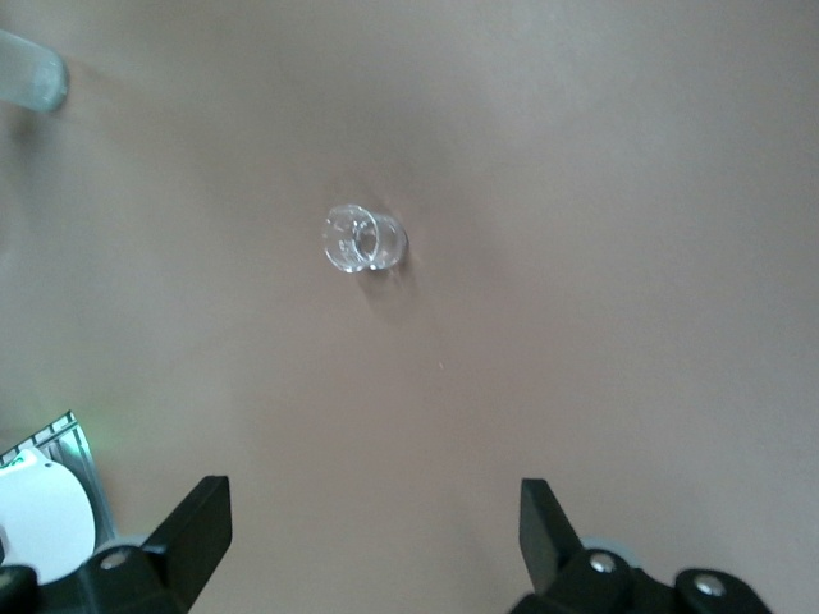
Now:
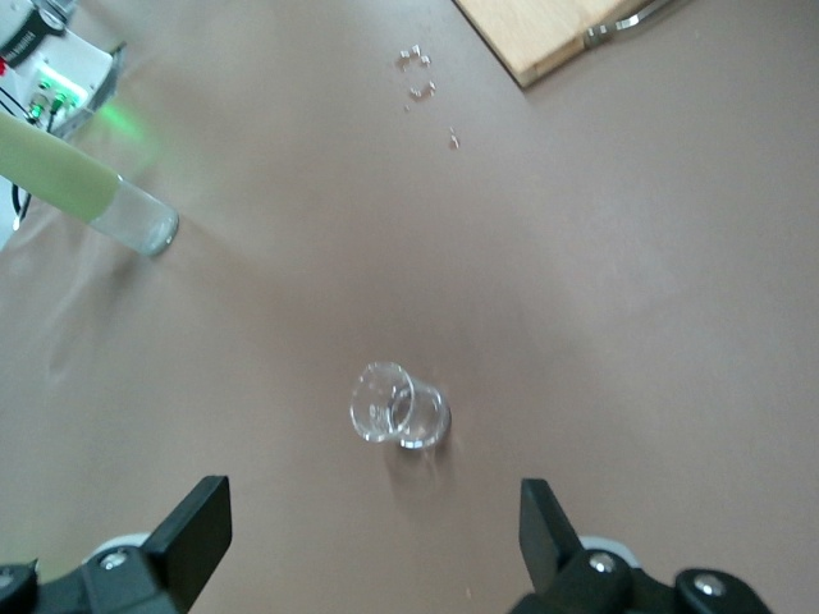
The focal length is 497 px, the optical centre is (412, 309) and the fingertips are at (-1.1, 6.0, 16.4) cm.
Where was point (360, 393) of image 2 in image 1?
[329, 234]
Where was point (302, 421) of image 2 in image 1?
[275, 262]
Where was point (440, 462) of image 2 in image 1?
[404, 276]
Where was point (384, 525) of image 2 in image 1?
[367, 330]
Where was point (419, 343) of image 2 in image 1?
[368, 176]
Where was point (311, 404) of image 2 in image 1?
[279, 246]
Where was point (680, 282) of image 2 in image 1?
[594, 95]
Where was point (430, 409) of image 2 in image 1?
[390, 235]
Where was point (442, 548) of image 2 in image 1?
[417, 338]
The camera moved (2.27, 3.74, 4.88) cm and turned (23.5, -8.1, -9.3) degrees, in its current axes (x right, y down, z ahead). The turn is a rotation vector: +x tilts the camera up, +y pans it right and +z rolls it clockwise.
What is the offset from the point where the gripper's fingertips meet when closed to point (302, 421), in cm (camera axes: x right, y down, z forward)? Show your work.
Match in image 1: (275, 262)
Lens distortion: small
Corrected for the turn = (275, 262) rotated by (-23.5, 8.1, 9.3) degrees = (338, 453)
Parallax in x = 338 − 302 = 36 px
Pixels from centre = 338 − 412 = -74 px
Depth = (focal length × move right − pixels from centre × move ahead) / parallax = (497 × 2.27 − (-74) × 4.88) / 36 = (1128.19 − (-361.12)) / 36 = 1489.31 / 36 = 41.4 cm
Right of the camera = (x − centre x) × depth / focal length = (302 − 412) × 41.4 / 497 = -9.2 cm
Down from the camera = (y − centre y) × depth / focal length = (421 − 309) × 41.4 / 497 = 9.3 cm
Offset = (right, down, depth) − fingertips = (-9.2, 9.3, 41.4) − (-1.1, 6.0, 16.4) = (-8.1, 3.3, 25.0) cm
If I closed now, would that point be between the fingertips? no
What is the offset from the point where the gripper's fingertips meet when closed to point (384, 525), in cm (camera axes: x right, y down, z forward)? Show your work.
Match in image 1: (367, 330)
Lens distortion: small
Corrected for the turn = (367, 330) rotated by (-23.5, 8.1, 9.3) degrees = (416, 547)
Parallax in x = 416 − 384 = 32 px
Pixels from centre = 416 − 412 = 4 px
Depth = (focal length × move right − pixels from centre × move ahead) / parallax = (497 × 2.27 − 4 × 4.88) / 32 = (1128.19 − 19.52) / 32 = 1108.67 / 32 = 34.6 cm
Right of the camera = (x − centre x) × depth / focal length = (384 − 412) × 34.6 / 497 = -1.9 cm
Down from the camera = (y − centre y) × depth / focal length = (525 − 309) × 34.6 / 497 = 15.0 cm
Offset = (right, down, depth) − fingertips = (-1.9, 15.0, 34.6) − (-1.1, 6.0, 16.4) = (-0.8, 9.0, 18.2) cm
If I closed now, would that point be between the fingertips? no
